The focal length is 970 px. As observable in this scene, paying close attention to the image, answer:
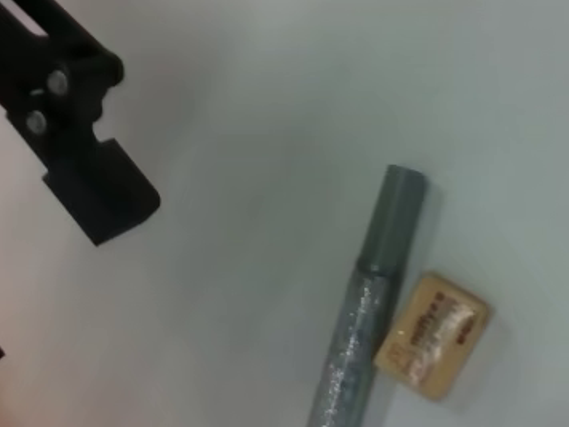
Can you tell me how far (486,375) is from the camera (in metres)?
0.288

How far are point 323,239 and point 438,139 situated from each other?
0.158 feet

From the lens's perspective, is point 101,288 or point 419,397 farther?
point 101,288

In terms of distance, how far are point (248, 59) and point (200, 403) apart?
0.115 meters

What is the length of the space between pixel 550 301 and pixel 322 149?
0.281ft

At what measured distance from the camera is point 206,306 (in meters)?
0.325

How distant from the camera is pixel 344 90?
1.023 feet

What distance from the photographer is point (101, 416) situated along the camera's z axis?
0.337 meters

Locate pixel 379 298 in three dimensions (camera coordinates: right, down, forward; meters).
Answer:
(0.028, 0.025, 0.291)

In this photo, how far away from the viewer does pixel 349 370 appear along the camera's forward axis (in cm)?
29.2

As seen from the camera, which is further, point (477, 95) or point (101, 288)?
point (101, 288)

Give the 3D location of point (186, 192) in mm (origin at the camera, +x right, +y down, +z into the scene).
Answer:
(-33, -7, 331)

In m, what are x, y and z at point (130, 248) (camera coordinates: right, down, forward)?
(-0.053, 0.012, 0.337)

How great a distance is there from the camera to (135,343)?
0.334 metres

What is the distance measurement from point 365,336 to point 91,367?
0.104m

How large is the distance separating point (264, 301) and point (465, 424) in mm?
75

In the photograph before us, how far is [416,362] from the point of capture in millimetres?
284

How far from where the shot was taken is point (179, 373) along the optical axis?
1.072 ft

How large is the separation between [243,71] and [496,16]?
85 millimetres

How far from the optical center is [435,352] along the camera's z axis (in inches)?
11.10
